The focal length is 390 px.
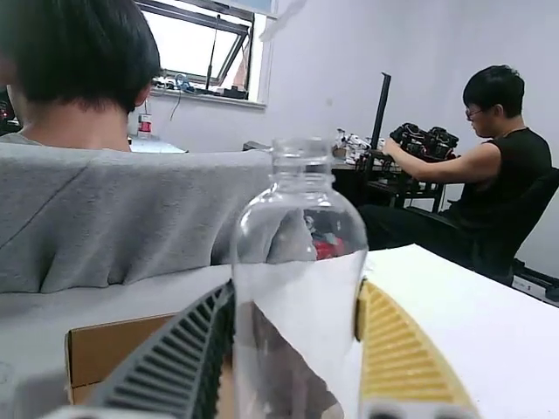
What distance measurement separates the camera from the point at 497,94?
1287 millimetres

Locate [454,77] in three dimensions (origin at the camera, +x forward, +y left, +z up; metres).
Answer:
(2.668, -1.172, 0.902)

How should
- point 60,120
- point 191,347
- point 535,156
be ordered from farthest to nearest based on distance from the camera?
1. point 535,156
2. point 60,120
3. point 191,347

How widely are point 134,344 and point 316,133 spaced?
2.449 metres

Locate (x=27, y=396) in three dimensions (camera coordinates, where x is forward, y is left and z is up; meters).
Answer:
(0.298, 0.193, -0.141)

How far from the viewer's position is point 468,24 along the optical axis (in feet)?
8.438

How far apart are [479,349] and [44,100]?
56.2 centimetres

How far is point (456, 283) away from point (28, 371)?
564 millimetres

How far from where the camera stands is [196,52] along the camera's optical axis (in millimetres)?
2270

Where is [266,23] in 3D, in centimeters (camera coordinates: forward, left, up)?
(232.7, 8.1, 110.6)

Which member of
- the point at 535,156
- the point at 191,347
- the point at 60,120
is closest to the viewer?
the point at 191,347

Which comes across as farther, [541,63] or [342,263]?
[541,63]

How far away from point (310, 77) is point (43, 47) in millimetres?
2273

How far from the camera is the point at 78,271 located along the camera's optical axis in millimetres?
409

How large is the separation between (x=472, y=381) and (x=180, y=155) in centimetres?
36.0

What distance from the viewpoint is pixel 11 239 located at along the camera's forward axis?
34.1 centimetres

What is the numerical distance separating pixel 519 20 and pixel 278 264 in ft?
9.373

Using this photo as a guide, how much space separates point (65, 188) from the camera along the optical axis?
1.056 ft

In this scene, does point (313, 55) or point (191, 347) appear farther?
point (313, 55)

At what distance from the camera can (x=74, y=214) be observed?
345mm

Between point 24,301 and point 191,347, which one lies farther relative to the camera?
point 24,301

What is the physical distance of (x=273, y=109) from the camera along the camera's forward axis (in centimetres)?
249.7

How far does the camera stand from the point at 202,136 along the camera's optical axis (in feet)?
7.750
